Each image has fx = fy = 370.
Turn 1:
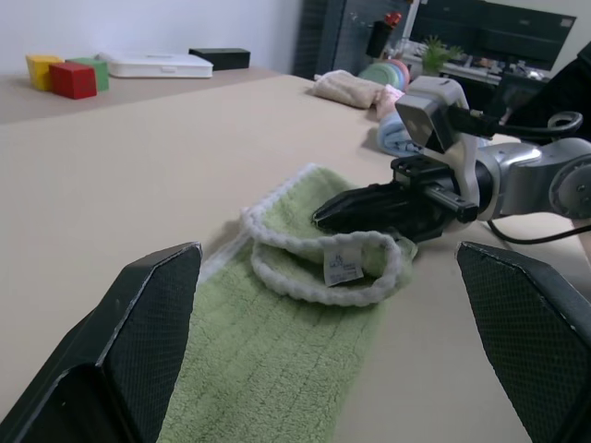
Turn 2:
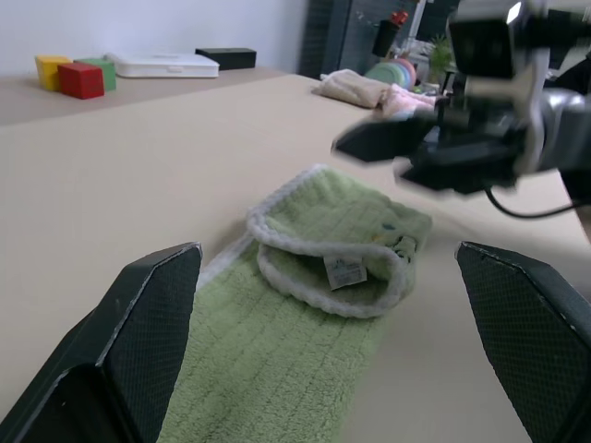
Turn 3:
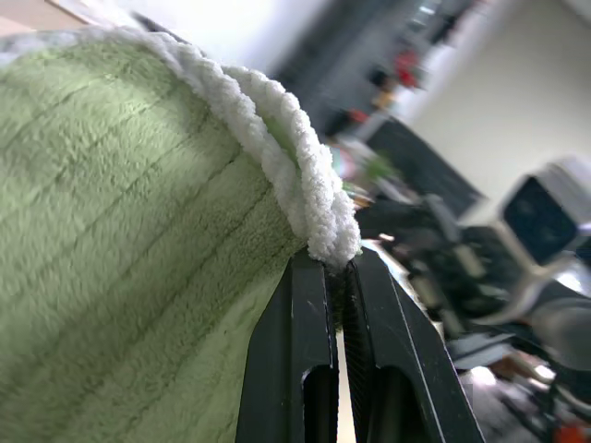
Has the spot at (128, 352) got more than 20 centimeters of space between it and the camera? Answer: Nope.
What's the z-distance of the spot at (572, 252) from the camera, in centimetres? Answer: 17.6 centimeters.
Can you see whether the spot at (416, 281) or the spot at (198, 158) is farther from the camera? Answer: The spot at (416, 281).
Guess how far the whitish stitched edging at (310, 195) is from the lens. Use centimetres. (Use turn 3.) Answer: 8.5 centimeters.
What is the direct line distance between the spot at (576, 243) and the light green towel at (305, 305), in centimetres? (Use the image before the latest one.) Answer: 31.2 centimeters.
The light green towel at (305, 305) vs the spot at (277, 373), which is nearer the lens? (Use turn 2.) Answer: The spot at (277, 373).
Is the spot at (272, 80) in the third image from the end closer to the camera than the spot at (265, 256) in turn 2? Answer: Nope.
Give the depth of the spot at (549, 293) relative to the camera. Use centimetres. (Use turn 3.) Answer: 25.3 centimeters.
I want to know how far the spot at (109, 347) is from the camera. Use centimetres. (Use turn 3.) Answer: 8.8 centimeters.
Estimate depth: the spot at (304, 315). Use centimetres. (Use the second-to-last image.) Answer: 20.9 centimeters.
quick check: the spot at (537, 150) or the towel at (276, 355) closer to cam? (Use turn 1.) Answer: The towel at (276, 355).
